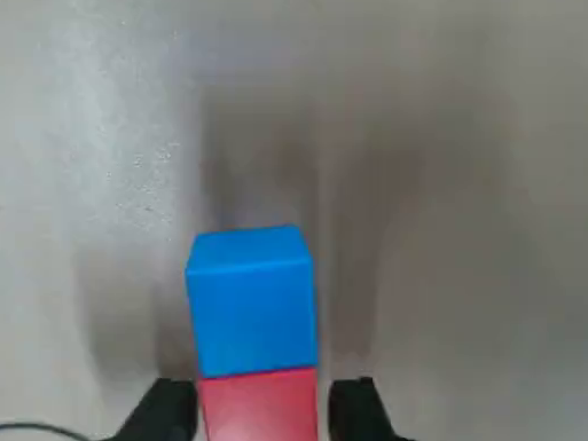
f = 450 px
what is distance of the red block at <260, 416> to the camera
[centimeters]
Roughly 13.3 cm from the viewpoint.

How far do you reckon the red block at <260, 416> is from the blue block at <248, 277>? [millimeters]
Around 44 mm, point to point.

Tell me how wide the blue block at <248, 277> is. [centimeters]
That'd be about 3.4 cm.

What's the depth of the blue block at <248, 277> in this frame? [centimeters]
About 12.1 cm from the camera.

